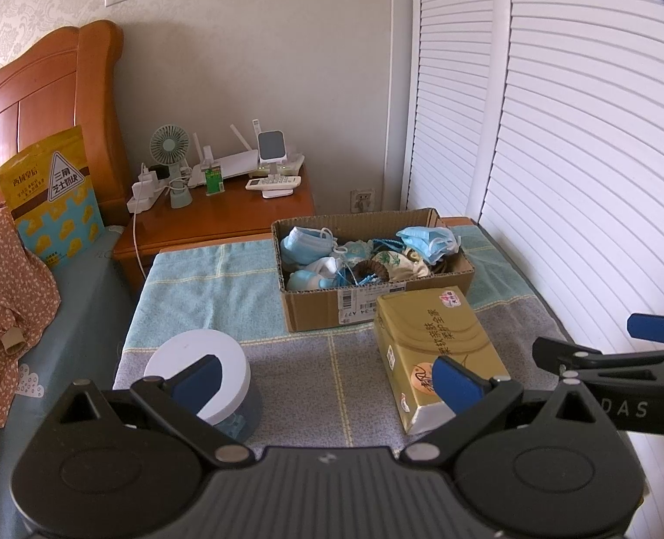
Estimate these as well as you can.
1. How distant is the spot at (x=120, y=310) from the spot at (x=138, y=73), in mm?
685 millimetres
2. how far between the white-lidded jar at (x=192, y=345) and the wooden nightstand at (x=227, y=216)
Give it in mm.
482 millimetres
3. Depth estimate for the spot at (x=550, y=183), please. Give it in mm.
369 millimetres
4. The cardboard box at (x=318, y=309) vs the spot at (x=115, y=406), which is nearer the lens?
The spot at (x=115, y=406)
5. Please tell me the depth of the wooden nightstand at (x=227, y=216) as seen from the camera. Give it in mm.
697 millimetres
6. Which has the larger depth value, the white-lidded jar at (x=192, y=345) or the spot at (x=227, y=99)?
The spot at (x=227, y=99)
